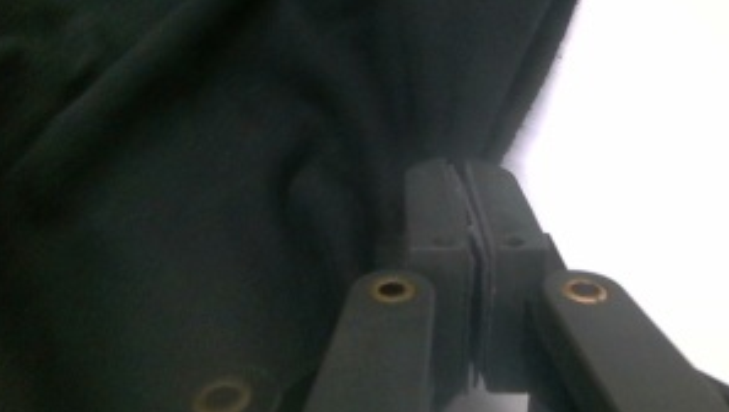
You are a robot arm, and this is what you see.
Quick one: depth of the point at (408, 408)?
5.3 cm.

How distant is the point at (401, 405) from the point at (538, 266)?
3.5 cm.

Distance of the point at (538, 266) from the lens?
7.8 cm.

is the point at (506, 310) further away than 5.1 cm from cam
Yes.

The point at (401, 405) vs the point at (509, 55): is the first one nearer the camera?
Yes.

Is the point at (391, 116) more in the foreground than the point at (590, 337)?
No.

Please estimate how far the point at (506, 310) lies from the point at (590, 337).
1.8 cm.

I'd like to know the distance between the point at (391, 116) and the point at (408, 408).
11.9 cm.

